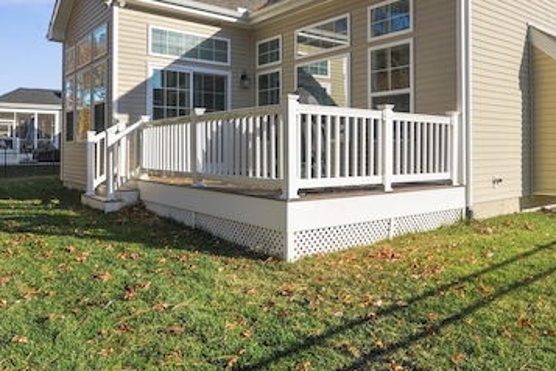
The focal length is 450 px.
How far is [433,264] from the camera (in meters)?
5.04

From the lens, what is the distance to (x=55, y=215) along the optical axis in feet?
26.5

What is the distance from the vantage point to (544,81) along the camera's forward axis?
8.25 m

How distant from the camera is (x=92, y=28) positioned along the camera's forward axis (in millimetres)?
10762

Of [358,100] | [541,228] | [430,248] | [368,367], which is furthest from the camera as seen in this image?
[358,100]

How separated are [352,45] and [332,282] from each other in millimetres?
5579

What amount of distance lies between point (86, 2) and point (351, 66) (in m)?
7.14

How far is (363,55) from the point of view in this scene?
8.42m

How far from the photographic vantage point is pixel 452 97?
281 inches

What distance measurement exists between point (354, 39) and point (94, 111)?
635 centimetres

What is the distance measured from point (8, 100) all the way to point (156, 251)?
3102 centimetres

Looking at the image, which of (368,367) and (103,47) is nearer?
(368,367)

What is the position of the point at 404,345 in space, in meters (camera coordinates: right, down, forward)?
(0.88, 1.09, 3.25)

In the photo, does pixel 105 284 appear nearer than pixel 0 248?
Yes

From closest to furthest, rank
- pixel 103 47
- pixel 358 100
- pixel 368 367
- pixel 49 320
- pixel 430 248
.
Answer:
pixel 368 367
pixel 49 320
pixel 430 248
pixel 358 100
pixel 103 47

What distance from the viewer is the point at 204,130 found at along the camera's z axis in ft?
21.7

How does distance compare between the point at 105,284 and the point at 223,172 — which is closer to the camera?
the point at 105,284

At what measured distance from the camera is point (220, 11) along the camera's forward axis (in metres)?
10.1

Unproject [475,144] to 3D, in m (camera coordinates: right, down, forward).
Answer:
(3.30, -0.71, 7.33)

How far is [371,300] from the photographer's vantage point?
4073mm

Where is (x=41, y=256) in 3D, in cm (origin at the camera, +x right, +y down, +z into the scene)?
(-281, 81, 564)

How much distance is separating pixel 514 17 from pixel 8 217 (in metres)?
9.67

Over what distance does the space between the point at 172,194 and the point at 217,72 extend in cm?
429
